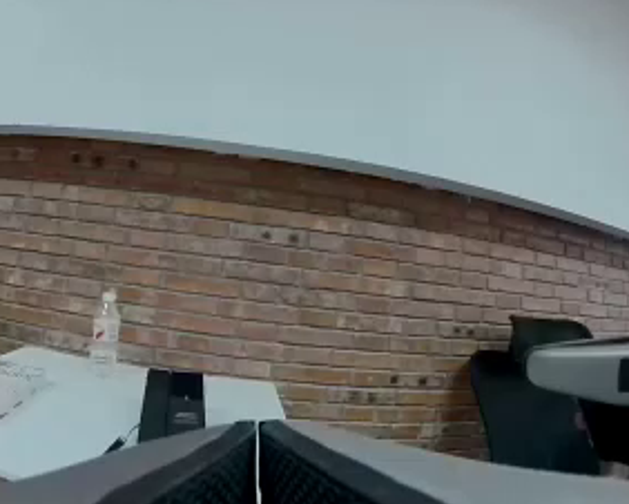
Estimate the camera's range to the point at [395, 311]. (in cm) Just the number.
110.9
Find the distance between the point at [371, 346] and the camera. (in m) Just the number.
1.082
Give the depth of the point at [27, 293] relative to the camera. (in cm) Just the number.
83.6
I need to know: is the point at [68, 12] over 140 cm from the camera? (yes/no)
No
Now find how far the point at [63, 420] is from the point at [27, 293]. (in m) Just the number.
0.587
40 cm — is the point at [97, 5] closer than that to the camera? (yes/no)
No
